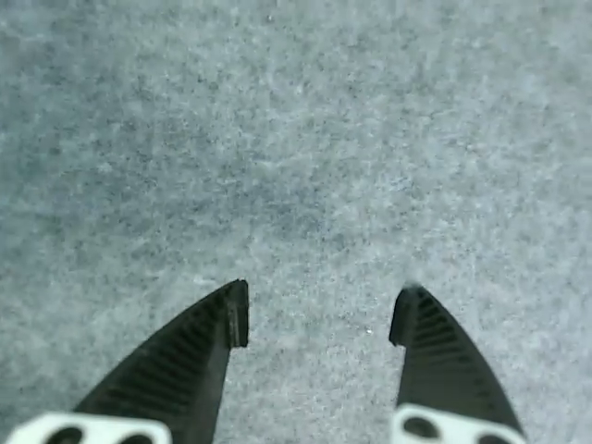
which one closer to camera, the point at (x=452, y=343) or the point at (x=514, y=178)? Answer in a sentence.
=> The point at (x=452, y=343) is nearer the lens.
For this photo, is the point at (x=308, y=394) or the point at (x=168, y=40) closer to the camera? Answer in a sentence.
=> The point at (x=168, y=40) is nearer.
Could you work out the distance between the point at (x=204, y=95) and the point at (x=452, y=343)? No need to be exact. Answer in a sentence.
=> That's roughly 11 centimeters.
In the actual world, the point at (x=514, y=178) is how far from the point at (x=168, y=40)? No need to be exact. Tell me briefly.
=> Just about 14 centimeters.
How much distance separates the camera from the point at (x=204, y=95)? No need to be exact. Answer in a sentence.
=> That's 15 centimeters.
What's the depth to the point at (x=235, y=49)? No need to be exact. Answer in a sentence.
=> Its depth is about 15 centimeters.
